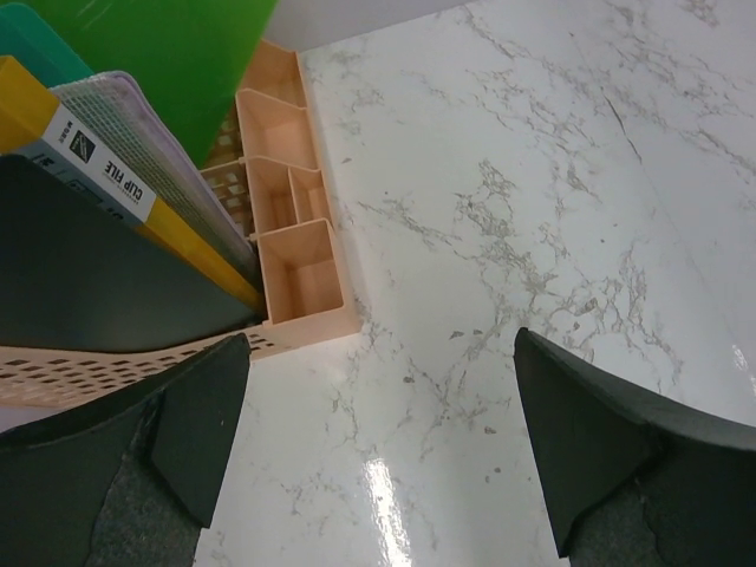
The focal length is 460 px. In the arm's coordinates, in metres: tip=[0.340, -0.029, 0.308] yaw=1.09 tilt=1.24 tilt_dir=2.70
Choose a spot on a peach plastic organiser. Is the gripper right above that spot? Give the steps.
Peach plastic organiser: pixel (264, 171)
Going straight down, the gripper lands at: (425, 418)
Gap right in the image ≈ -0.141 m
Gap up in the image ≈ 0.223 m
Image right, in the arm's axes = (cos(yaw), sin(yaw)) = (cos(1.09), sin(1.09)) = (0.462, 0.887)
Image up, in the arm's axes = (-sin(yaw), cos(yaw)) = (-0.887, 0.462)
Move = gap right × image right + gap up × image up = -0.141 × (0.462, 0.887) + 0.223 × (-0.887, 0.462) = (-0.263, -0.022) m
New position = tip + move = (0.340, -0.029) + (-0.263, -0.022) = (0.077, -0.051) m
Length of the move = √((-0.263)² + (-0.022)²) = 0.264 m
Lined up (within 0.02 m)? 0.264 ≥ 0.02, so no
